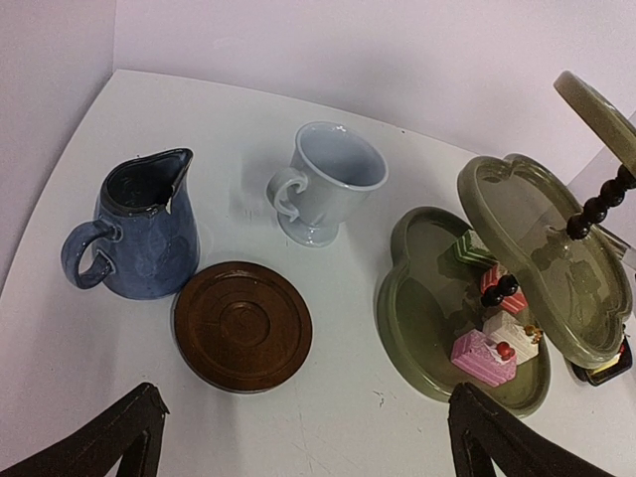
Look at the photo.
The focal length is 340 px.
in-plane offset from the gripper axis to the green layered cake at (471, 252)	20.0 centimeters to the right, 9.8 centimeters down.
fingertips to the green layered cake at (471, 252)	35.4 centimeters.
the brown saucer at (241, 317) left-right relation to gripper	Left.
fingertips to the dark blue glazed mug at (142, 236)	16.4 centimeters.
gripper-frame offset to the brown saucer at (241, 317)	5.3 centimeters to the left, 8.3 centimeters down, 14.3 centimeters forward.
